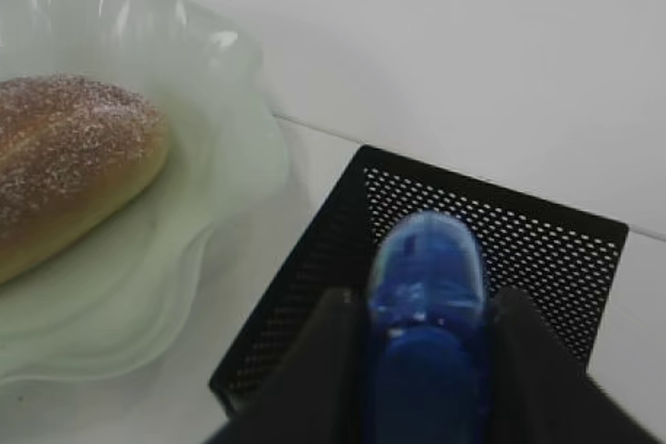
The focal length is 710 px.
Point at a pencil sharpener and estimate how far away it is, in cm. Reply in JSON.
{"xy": [424, 339], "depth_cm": 9.7}
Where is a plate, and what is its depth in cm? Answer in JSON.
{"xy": [191, 259], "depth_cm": 24.1}
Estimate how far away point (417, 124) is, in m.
0.34
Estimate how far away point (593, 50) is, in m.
0.37
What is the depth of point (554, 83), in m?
0.36
